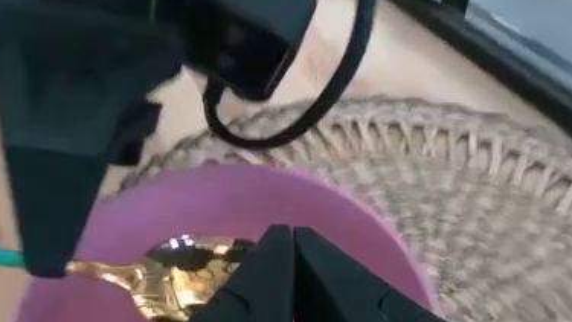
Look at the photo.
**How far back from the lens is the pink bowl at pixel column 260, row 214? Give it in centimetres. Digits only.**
21.3

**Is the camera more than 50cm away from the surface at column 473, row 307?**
no

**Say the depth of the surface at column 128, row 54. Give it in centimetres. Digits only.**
14.8

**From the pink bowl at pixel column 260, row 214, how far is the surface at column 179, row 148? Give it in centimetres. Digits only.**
14.6

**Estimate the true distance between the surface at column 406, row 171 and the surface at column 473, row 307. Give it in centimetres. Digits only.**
9.9

